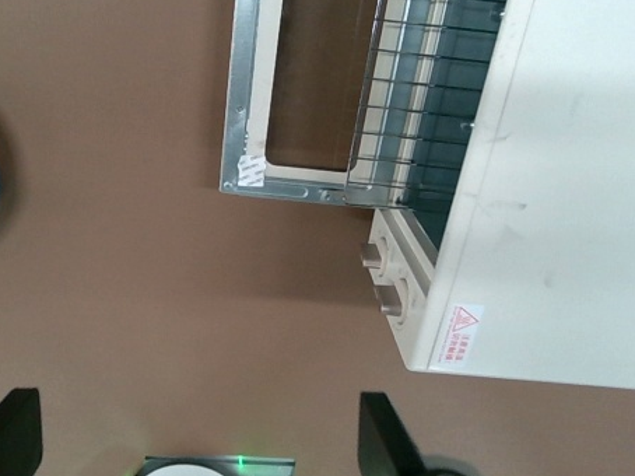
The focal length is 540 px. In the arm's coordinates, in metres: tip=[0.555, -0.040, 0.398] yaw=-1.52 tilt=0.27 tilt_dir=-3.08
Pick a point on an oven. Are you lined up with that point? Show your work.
Oven: pixel (574, 150)
Where the gripper would land: (231, 110)
Gap right in the image ≈ 0.214 m
Gap up in the image ≈ 0.010 m (measured in the arm's xy plane; from this camera angle, the point appears below the landing spot)
Image right, in the arm's axes = (cos(yaw), sin(yaw)) = (cos(-1.52), sin(-1.52)) = (0.051, -0.999)
Image up, in the arm's axes = (-sin(yaw), cos(yaw)) = (0.999, 0.051)
Move = gap right * image right + gap up * image up = 0.214 * (0.051, -0.999) + 0.010 * (0.999, 0.051) = (0.021, -0.213) m
New position = tip + move = (0.555, -0.040) + (0.021, -0.213) = (0.576, -0.253) m
Length of the move = sqrt(0.021^2 + (-0.213)^2) = 0.214 m
Lined up (within 0.02 m)? 0.214 >= 0.02, so no
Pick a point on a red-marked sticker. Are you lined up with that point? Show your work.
Red-marked sticker: pixel (460, 333)
Where the gripper would land: (231, 110)
Gap right in the image ≈ 0.163 m
Gap up in the image ≈ -0.126 m
Image right, in the arm's axes = (cos(yaw), sin(yaw)) = (cos(-1.52), sin(-1.52)) = (0.051, -0.999)
Image up, in the arm's axes = (-sin(yaw), cos(yaw)) = (0.999, 0.051)
Move = gap right * image right + gap up * image up = 0.163 * (0.051, -0.999) + (-0.126) * (0.999, 0.051) = (-0.118, -0.169) m
New position = tip + move = (0.555, -0.040) + (-0.118, -0.169) = (0.437, -0.209) m
Length of the move = sqrt((-0.118)^2 + (-0.169)^2) = 0.206 m
Lined up (within 0.02 m)? 0.206 >= 0.02, so no
